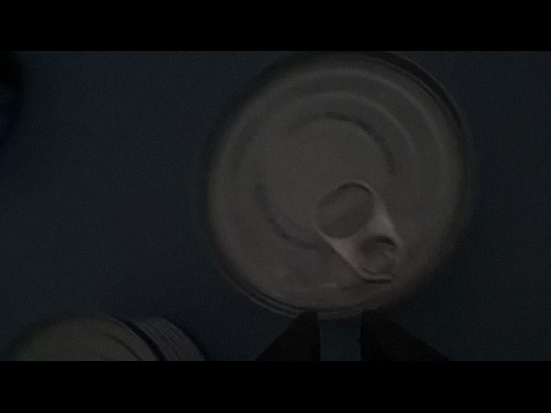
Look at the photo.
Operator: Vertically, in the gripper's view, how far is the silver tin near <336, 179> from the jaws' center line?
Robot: up: 3.6 cm
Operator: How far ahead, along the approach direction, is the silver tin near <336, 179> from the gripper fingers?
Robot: 1.9 cm
